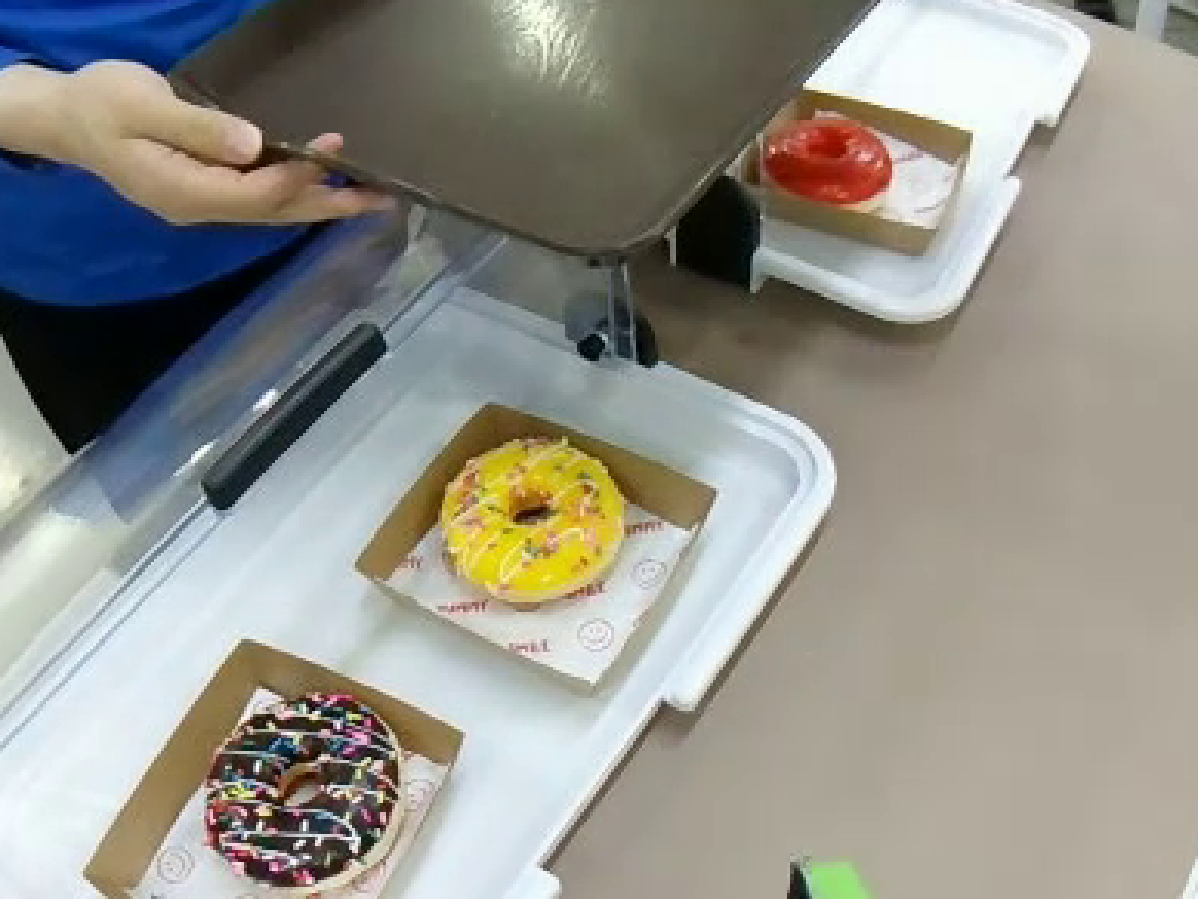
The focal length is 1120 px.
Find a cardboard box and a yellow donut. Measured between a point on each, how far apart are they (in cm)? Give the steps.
Cardboard box: pixel (659, 489), depth ≈ 57.4 cm
Yellow donut: pixel (535, 514), depth ≈ 57.5 cm
Gap in the image plane ≈ 6.6 cm
Depth gap = 57.5 - 57.4 = 0.1 cm
Total distance = √(gap in the image plane² + depth gap²) = √(6.6² + 0.1²) = 6.6 cm
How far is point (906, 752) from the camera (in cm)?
49.2
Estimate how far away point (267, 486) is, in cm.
63.7
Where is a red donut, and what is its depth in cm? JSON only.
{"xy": [835, 165], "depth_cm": 67.5}
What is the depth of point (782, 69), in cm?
47.6
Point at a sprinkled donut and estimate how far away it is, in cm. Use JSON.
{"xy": [301, 798], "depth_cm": 49.2}
